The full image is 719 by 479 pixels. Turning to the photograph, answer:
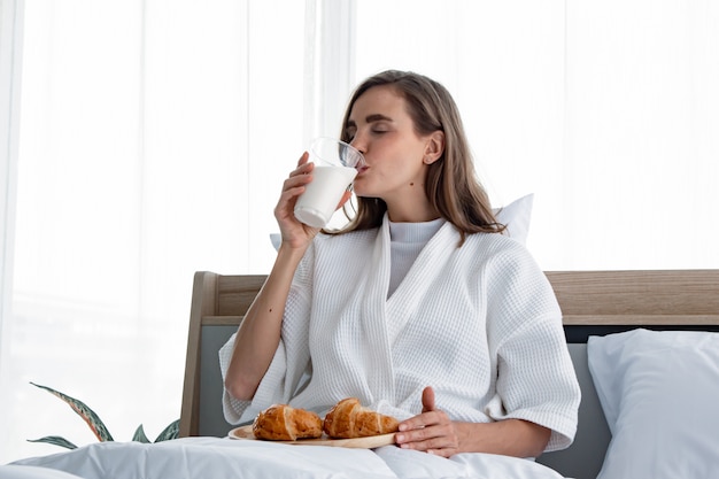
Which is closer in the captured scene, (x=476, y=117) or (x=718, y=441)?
(x=718, y=441)

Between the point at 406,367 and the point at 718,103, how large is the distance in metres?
1.27

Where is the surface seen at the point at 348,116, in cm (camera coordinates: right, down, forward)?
(-2, -26, 193)

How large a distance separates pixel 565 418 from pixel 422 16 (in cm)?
152

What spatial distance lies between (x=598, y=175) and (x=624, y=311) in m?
0.57

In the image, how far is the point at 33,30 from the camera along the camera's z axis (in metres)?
3.09

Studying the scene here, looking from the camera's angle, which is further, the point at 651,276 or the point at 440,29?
the point at 440,29

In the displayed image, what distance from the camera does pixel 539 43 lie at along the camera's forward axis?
8.54ft

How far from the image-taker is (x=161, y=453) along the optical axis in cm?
106

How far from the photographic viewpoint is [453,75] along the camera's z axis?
2654 millimetres

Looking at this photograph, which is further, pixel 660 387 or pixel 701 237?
pixel 701 237

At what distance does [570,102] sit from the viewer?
2.53 meters

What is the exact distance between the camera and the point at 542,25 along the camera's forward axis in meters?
2.61

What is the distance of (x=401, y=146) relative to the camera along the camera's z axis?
183 cm

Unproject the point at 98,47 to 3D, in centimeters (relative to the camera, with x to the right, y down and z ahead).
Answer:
(-88, -65, 308)

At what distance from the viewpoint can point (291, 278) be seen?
179 centimetres

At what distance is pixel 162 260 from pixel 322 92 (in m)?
0.75

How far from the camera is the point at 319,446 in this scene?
1.30 meters

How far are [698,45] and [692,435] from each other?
1268 mm

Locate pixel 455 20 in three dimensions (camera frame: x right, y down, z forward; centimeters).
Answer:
(28, -64, 268)

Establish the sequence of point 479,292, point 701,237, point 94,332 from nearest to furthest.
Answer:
point 479,292 → point 701,237 → point 94,332

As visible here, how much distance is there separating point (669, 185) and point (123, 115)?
1.74 m

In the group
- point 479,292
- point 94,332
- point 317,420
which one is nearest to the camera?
point 317,420
